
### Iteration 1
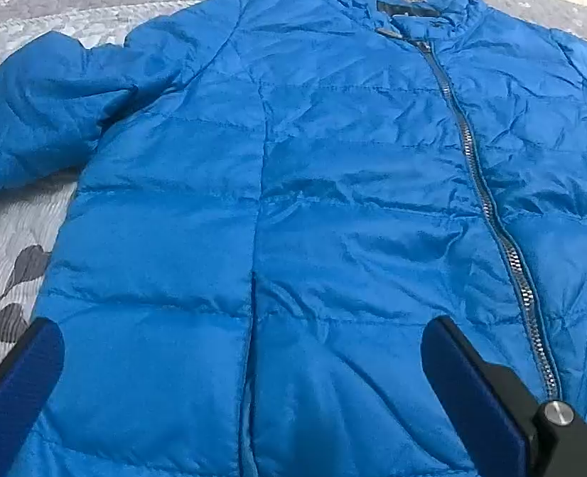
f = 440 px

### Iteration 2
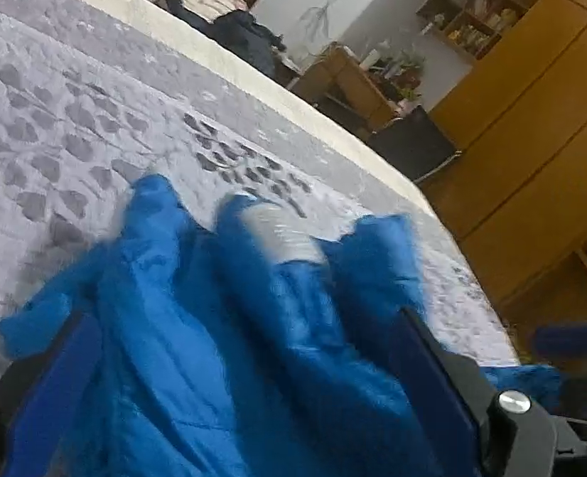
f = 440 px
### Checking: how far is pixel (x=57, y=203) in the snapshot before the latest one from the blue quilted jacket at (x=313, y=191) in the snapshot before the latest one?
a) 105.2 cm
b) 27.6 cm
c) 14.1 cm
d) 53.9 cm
c

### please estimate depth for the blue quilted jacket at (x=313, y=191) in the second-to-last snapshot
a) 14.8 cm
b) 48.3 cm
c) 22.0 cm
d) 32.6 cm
c

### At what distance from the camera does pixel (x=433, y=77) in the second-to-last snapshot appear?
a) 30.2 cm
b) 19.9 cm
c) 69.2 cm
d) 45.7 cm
a

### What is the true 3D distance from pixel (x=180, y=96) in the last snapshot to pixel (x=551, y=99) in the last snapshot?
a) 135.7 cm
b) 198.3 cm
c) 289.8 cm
b

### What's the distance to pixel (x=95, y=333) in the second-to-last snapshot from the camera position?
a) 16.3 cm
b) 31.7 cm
a

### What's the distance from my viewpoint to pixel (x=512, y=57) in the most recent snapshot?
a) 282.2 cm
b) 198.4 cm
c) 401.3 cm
b

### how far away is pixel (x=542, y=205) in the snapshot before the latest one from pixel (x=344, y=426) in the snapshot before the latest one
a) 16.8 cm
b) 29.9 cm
a

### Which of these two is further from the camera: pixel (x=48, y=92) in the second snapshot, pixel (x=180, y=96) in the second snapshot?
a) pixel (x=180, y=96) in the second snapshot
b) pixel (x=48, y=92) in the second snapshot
a

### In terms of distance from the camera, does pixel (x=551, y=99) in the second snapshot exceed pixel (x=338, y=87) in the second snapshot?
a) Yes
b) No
b

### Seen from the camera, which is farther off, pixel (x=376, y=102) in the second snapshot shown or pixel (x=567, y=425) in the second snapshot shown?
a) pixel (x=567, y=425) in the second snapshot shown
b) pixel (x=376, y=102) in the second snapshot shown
b

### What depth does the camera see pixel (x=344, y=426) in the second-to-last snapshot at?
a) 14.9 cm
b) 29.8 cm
a

